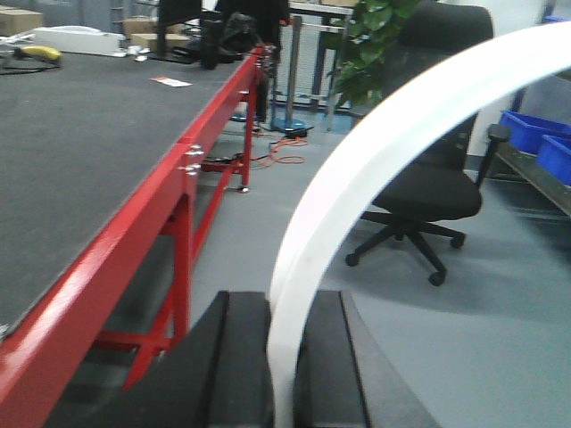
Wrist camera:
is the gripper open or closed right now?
it looks closed around something.
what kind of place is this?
a workshop or lab space
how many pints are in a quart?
there are 2 pints in a quart.
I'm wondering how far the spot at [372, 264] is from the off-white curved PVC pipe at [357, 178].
My estimate is 194 cm.
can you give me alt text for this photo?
a black gripper holds up a curved white piece near a red-framed table and a black office chair.
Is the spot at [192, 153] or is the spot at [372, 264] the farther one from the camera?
The spot at [372, 264] lies farther out.
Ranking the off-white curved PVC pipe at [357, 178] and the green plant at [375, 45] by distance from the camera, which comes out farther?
The green plant is the farther one.
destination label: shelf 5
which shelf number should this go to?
it should go to shelf 5.
